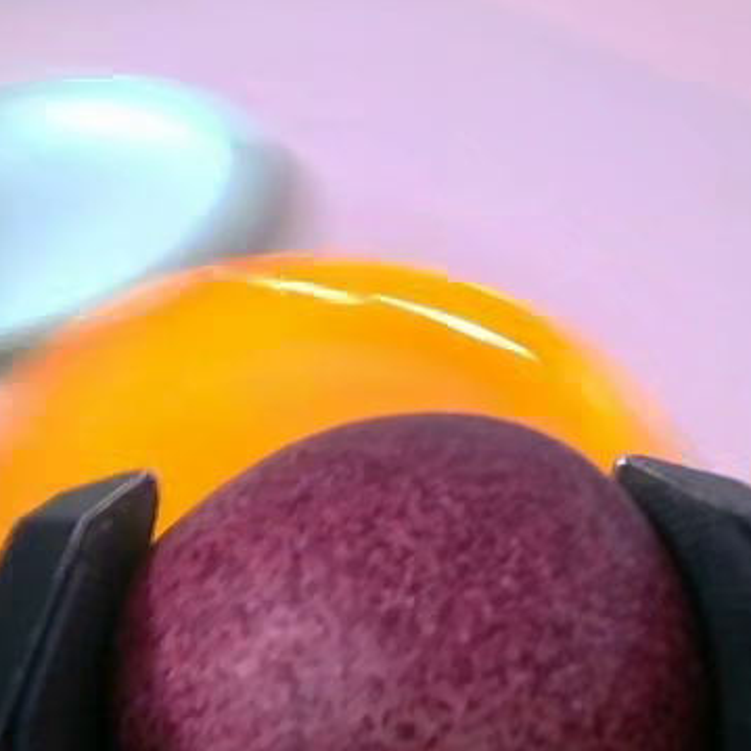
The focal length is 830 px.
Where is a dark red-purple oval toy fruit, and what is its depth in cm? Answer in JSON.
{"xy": [408, 689], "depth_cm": 6.7}
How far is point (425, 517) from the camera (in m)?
0.075
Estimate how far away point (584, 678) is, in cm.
6.8
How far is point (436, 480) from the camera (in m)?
0.078
